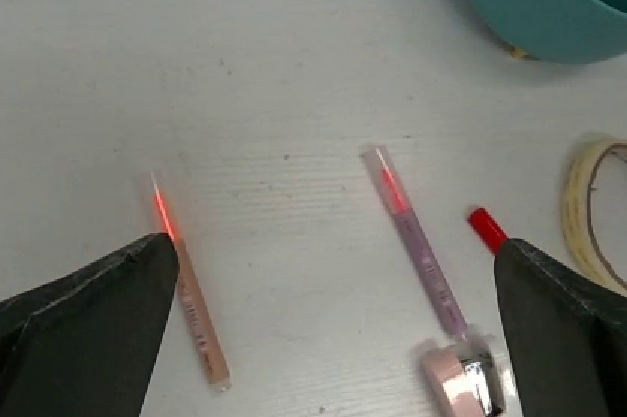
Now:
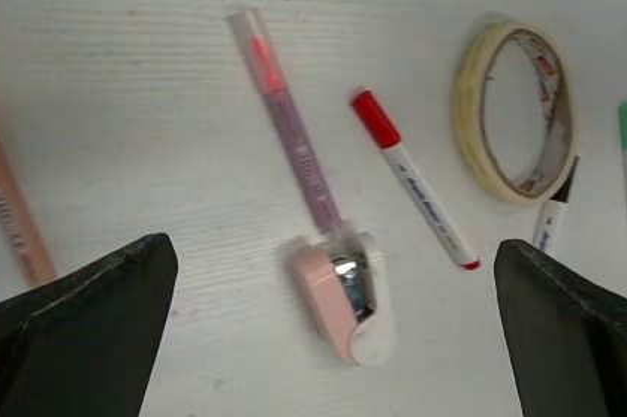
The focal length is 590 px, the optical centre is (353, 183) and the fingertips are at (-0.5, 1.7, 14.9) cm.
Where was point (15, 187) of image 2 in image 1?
[201, 297]
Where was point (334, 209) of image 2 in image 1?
[459, 314]
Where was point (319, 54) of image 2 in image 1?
[437, 179]
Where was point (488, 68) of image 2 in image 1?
[590, 180]
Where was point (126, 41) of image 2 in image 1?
[283, 178]
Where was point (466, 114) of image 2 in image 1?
[574, 223]
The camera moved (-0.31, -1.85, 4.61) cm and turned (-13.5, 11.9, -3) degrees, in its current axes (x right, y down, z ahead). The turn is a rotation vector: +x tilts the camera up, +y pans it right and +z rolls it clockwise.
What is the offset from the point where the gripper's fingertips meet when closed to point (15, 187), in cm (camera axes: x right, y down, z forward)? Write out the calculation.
Same point in image 1: (201, 297)
Lens distortion: small
Without the rotation = (201, 297) rotated by (13.5, -11.9, 3) degrees = (62, 148)
Disparity in x = 62 − 15 = 47 px
Pixels from centre = 62 − 353 = -291 px
Depth = (focal length × move right − pixels from centre × move ahead) ÷ disparity = (590 × (-0.31) − (-291) × 4.61) ÷ 47 = (-182.9 − (-1341.51)) ÷ 47 = 1158.61 ÷ 47 = 24.7 cm
Right of the camera ≈ -14.3 cm
Down from the camera ≈ 0.2 cm
Offset = (right, down, depth) − fingertips = (-14.3, 0.2, 24.7) − (-0.5, 1.7, 14.9) = (-13.8, -1.5, 9.8) cm
If I closed now, would that point be between the fingertips? no
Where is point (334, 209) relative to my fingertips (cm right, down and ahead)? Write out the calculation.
Same point in image 1: (459, 314)
Lens distortion: small
Without the rotation = (459, 314) rotated by (13.5, -11.9, 3) degrees = (331, 174)
Disparity in y = 174 − 209 = -35 px
Pixels from centre = 174 − 183 = -9 px
Depth = (focal length × move down − pixels from centre × move ahead) ÷ disparity = (590 × (-1.85) − (-9) × 4.61) ÷ (-35) = (-1091.5 − (-41.49)) ÷ (-35) = -1050.01 ÷ (-35) = 30.0 cm
Right of the camera = (x − centre x) × depth ÷ focal length = (334 − 353) × 30.0 ÷ 590 = -1.0 cm
Down from the camera = (y − centre y) × depth ÷ focal length = (209 − 183) × 30.0 ÷ 590 = 1.3 cm
Offset = (right, down, depth) − fingertips = (-1.0, 1.3, 30.0) − (-0.5, 1.7, 14.9) = (-0.5, -0.4, 15.1) cm
If I closed now, would that point be between the fingertips? no
